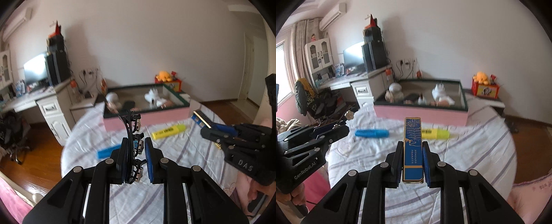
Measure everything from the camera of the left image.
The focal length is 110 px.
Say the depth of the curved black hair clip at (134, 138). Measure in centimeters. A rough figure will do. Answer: 12 centimeters, roughly.
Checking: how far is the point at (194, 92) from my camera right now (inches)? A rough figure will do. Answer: Approximately 66 inches.
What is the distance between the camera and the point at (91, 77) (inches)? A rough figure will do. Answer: It's 50 inches away.
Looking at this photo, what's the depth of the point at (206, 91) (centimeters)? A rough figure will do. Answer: 170 centimeters or so.
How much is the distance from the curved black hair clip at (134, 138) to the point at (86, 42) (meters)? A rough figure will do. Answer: About 1.42 meters.
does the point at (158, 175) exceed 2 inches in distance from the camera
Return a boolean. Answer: true
